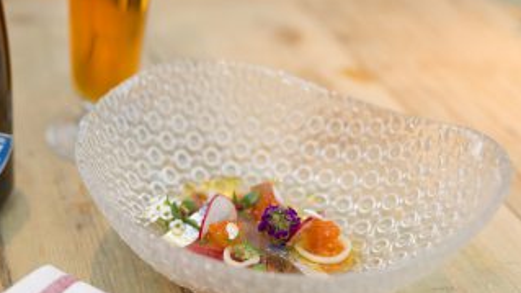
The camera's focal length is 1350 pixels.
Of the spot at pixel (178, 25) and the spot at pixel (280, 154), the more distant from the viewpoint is the spot at pixel (178, 25).
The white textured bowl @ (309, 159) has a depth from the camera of 0.831 m.
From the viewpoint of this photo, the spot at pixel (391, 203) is 0.791 m away.
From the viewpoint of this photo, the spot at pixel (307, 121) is 0.838 m away.
